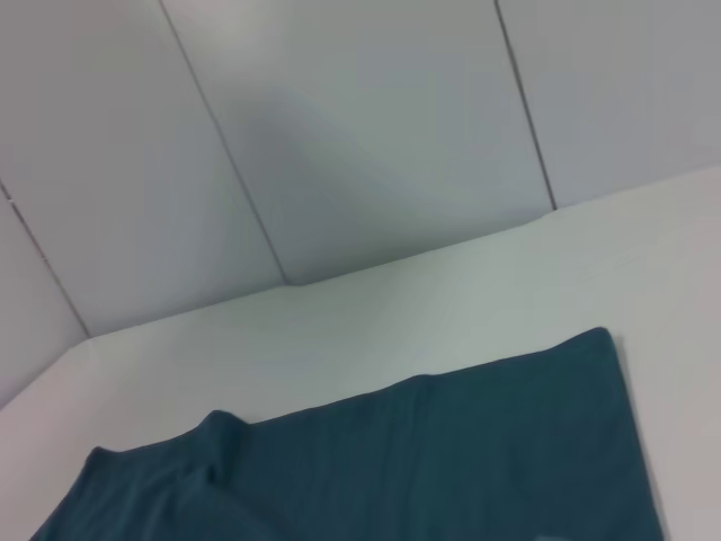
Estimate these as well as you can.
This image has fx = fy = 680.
> How far into the scene is the shirt at x=429, y=463, counting from the camera (centimeters)?
49.1
> I need the actual distance from the surface at x=44, y=193 to the shirt at x=429, y=463, not the on-screen one. Give it in centimeters.
78.6
> Quick one: depth of the surface at x=54, y=435 (centimeters)?
80.6
> how far away is the surface at x=112, y=67 from the surface at x=657, y=306
Give it in centimeters.
72.4
> Tell me how far into the scene the surface at x=657, y=306 sits, measured from the camera. Give it in centimeters.
57.2
> The surface at x=44, y=193 and the surface at x=355, y=524: which is further from the camera?
surface at x=44, y=193
> I want to know how far the surface at x=112, y=67 is from the camera. Give it in centimeters.
89.9
